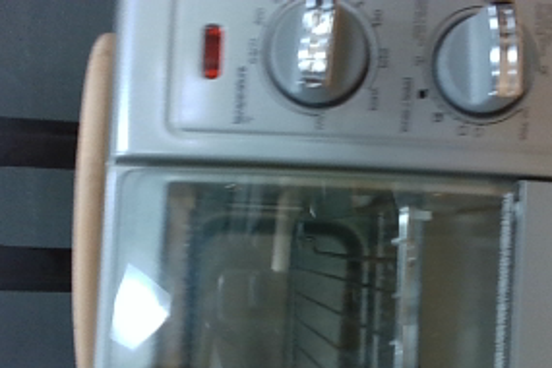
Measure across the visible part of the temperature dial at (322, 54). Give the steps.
Actual size ~ 3.7 cm
Edge pixels: (266, 54), (368, 54)
Size in the image = 368 - 266 = 102 px
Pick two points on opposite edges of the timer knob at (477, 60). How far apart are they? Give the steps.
Actual size ~ 3.1 cm
Edge pixels: (436, 66), (524, 55)
Size in the image = sqrt((524 - 436)**2 + (66 - 55)**2) = 89 px
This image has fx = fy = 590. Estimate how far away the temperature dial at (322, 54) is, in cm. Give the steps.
Distance from the camera = focal length * actual size / size in the image = 590 * 3.7 / 102 = 21.4 cm
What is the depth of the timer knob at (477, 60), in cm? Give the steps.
Distance from the camera = focal length * actual size / size in the image = 590 * 3.1 / 89 = 20.6 cm
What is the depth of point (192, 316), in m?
0.233
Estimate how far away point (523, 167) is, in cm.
22.3
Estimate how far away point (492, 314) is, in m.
0.228
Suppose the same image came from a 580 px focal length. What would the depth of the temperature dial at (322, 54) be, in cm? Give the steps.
Distance from the camera = focal length * actual size / size in the image = 580 * 3.7 / 102 = 21.0 cm
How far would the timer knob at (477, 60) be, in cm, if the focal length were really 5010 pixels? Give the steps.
Distance from the camera = focal length * actual size / size in the image = 5010 * 3.1 / 89 = 174.5 cm
